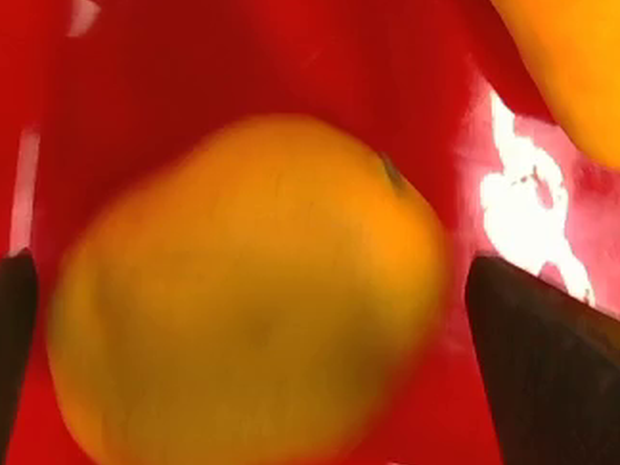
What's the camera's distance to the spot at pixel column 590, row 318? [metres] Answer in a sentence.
The spot at pixel column 590, row 318 lies at roughly 0.101m from the camera.

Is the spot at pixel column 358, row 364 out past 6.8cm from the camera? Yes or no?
Yes

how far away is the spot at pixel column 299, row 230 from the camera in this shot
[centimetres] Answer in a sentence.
From the viewpoint of this photo, the spot at pixel column 299, row 230 is 11.8cm away.

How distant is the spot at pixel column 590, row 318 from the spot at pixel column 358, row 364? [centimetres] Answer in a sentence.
Between the spot at pixel column 358, row 364 and the spot at pixel column 590, row 318, the distance is 3.7cm.

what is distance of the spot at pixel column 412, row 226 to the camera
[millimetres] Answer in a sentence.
The spot at pixel column 412, row 226 is at a depth of 125mm.

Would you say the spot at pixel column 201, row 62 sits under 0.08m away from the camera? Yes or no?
No

